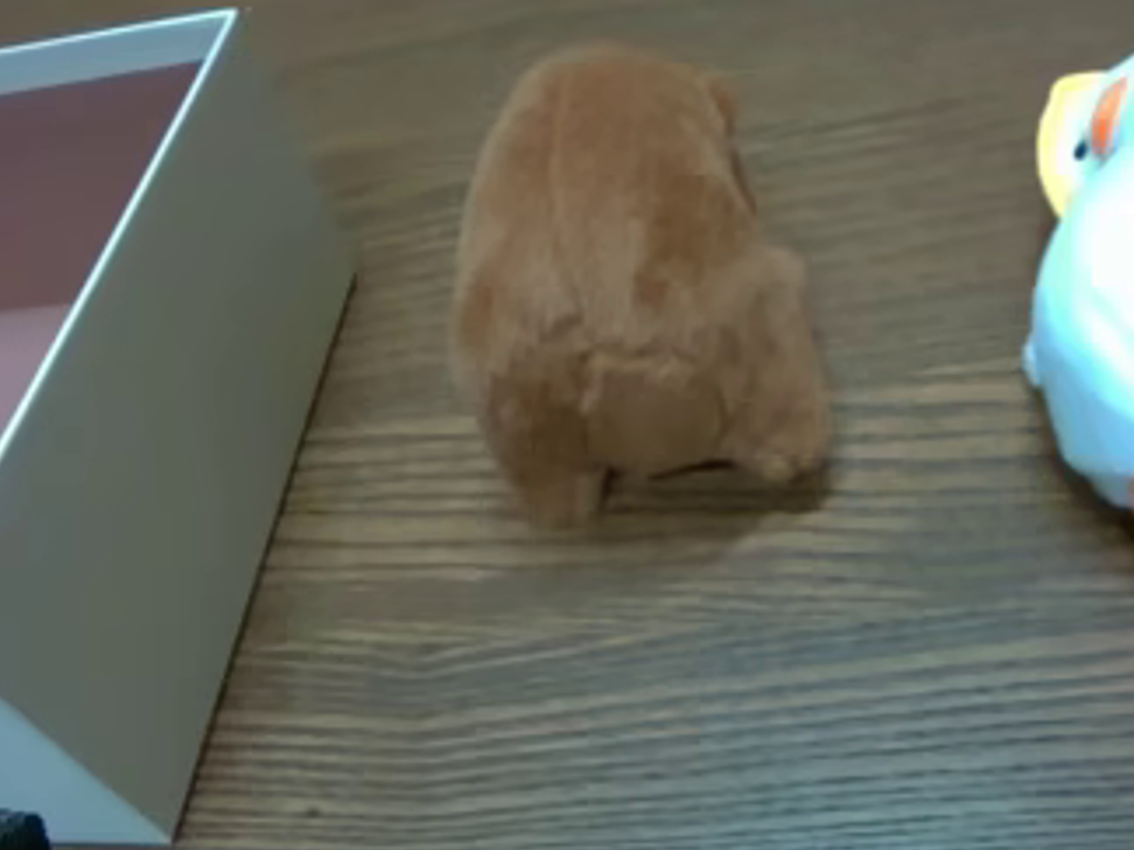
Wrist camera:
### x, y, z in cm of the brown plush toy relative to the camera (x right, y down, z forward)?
(1.2, -2.1, 23.3)

